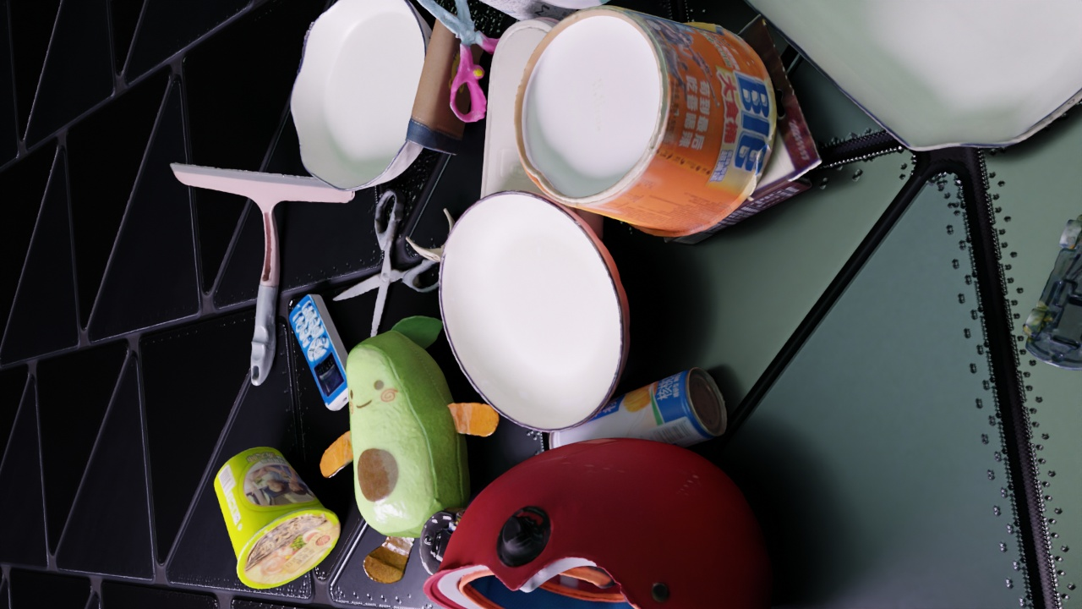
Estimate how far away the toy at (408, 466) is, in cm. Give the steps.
Edge pixels: (403, 318), (402, 576)
Actual span ≈ 24.1 cm
Apparent span = √((403 - 402)² + (576 - 318)²) = 258 px
Focal length ≈ 780 px
Depth = focal length × actual span / apparent span = 780 × 24.1 / 258 = 72.9 cm
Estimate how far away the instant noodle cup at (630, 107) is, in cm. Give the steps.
Edge pixels: (514, 117), (777, 117)
Actual span ≈ 17.4 cm
Apparent span = 777 - 514 = 263 px
Depth = focal length × actual span / apparent span = 780 × 17.4 / 263 = 51.6 cm
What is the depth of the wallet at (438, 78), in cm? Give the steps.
Edge pixels: (452, 33), (425, 148)
Actual span ≈ 10.6 cm
Apparent span = √((452 - 425)² + (148 - 33)²) = 118 px
Depth = focal length × actual span / apparent span = 780 × 10.6 / 118 = 70.1 cm
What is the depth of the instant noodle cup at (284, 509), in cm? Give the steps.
Edge pixels: (255, 447), (291, 582)
Actual span ≈ 15.3 cm
Apparent span = √((291 - 255)² + (582 - 447)²) = 140 px
Depth = focal length × actual span / apparent span = 780 × 15.3 / 140 = 85.2 cm
